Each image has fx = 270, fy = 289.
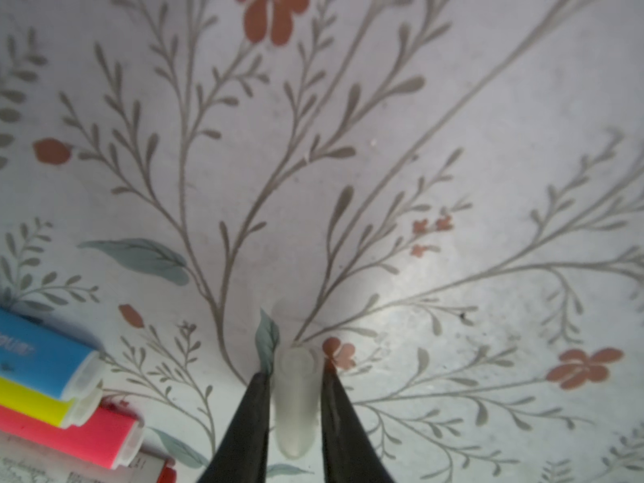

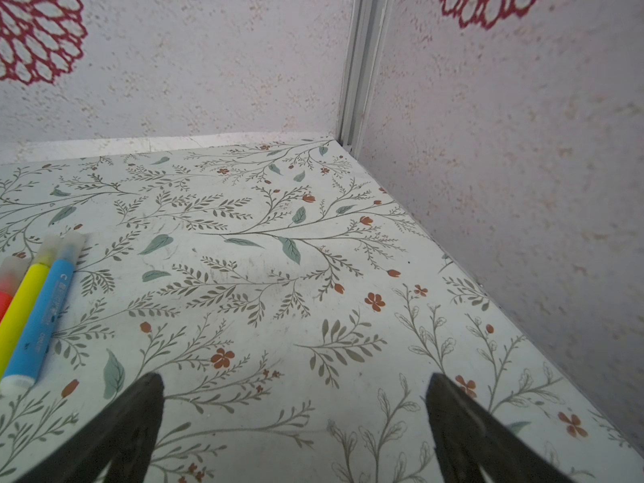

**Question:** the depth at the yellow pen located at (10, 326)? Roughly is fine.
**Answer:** 16 centimetres

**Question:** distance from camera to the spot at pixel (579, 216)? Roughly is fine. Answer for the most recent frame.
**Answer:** 24 centimetres

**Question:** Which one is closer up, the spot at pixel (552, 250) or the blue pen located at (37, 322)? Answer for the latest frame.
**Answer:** The blue pen located at (37, 322)

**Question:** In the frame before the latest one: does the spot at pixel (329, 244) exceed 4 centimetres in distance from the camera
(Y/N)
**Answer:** Y

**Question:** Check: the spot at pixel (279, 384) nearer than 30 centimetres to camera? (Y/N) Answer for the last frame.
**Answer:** Y

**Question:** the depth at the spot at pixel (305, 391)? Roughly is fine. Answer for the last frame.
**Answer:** 18 centimetres

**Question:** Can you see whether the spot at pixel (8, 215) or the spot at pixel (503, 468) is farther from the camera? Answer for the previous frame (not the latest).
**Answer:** The spot at pixel (503, 468)

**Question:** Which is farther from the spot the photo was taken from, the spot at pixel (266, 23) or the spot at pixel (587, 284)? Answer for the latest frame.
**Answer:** The spot at pixel (266, 23)

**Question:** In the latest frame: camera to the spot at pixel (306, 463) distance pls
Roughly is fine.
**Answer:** 15 centimetres

